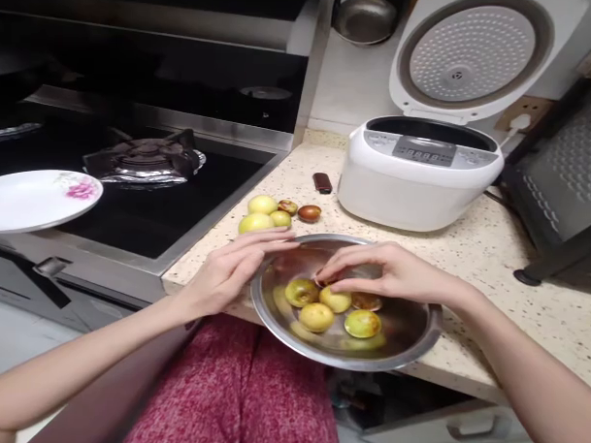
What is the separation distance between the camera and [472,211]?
0.613m

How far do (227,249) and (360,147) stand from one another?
266 millimetres

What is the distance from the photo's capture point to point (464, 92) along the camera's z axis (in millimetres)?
554

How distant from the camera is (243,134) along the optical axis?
0.848 metres

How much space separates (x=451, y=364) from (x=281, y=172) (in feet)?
1.604

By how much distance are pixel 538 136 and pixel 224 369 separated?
0.805 m

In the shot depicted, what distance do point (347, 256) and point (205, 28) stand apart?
74.6 cm

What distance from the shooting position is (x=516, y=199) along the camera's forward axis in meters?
0.617

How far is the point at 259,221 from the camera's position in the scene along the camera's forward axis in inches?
17.05

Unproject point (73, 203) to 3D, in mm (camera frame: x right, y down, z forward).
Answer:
(-351, -38, 460)

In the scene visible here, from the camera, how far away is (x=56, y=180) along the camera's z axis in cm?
49.1

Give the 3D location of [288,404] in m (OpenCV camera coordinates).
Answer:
(-0.012, 0.349, 0.460)

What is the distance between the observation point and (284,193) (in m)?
0.571

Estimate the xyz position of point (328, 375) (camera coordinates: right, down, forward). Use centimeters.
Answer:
(8.1, 52.0, 81.5)

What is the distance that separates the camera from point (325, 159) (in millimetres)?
725

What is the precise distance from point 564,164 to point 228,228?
0.560m

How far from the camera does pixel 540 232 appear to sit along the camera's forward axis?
0.500 m
